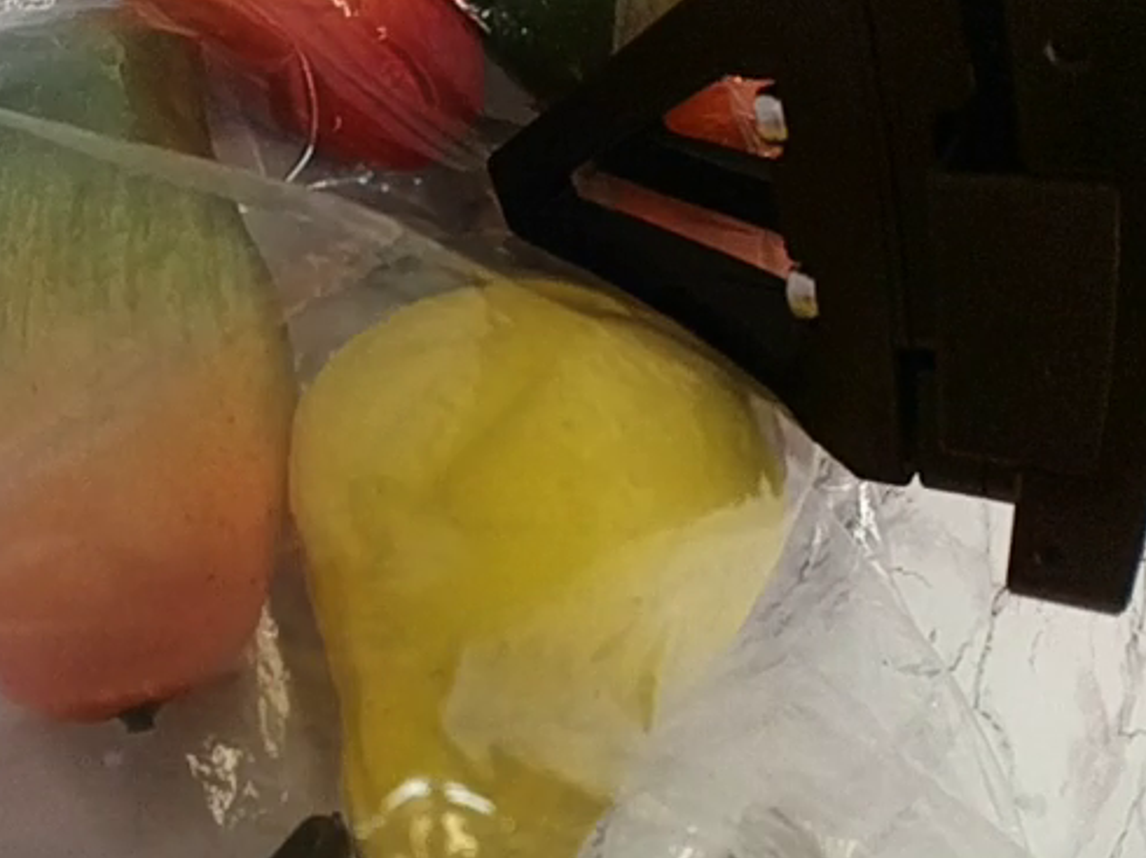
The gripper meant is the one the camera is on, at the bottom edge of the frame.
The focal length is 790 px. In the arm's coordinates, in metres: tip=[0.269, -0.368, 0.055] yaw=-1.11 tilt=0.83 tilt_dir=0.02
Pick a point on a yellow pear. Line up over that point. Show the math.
Yellow pear: at (522, 524)
Spot straight below the gripper: (440, 809)
Gap right in the picture ≈ -0.009 m, after correcting for the viewing angle (in raw pixels, the point is right of the landing spot)
Gap up in the picture ≈ 0.040 m
Picture right, in the arm's axes = (cos(yaw), sin(yaw)) = (cos(-1.11), sin(-1.11)) = (0.445, -0.896)
Picture up, in the arm's axes = (-sin(yaw), cos(yaw)) = (0.896, 0.445)
Move = gap right · picture right + gap up · picture up = -0.009 · (0.445, -0.896) + 0.040 · (0.896, 0.445) = (0.032, 0.026) m
Target = tip + move = (0.269, -0.368) + (0.032, 0.026) = (0.301, -0.342) m
Distance to move = √(0.032² + 0.026²) = 0.041 m
Lined up already (within 0.02 m)? 0.041 ≥ 0.02, so no
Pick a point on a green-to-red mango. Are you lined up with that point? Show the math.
Green-to-red mango: at (80, 431)
Spot straight below the gripper: (440, 809)
Gap right in the picture ≈ -0.058 m
Gap up in the picture ≈ 0.049 m
Picture right, in the arm's axes = (cos(yaw), sin(yaw)) = (cos(-1.11), sin(-1.11)) = (0.445, -0.896)
Picture up, in the arm's axes = (-sin(yaw), cos(yaw)) = (0.896, 0.445)
Move = gap right · picture right + gap up · picture up = -0.058 · (0.445, -0.896) + 0.049 · (0.896, 0.445) = (0.018, 0.074) m
Target = tip + move = (0.269, -0.368) + (0.018, 0.074) = (0.287, -0.294) m
Distance to move = √(0.018² + 0.074²) = 0.076 m
Lined up (within 0.02 m)? 0.076 ≥ 0.02, so no
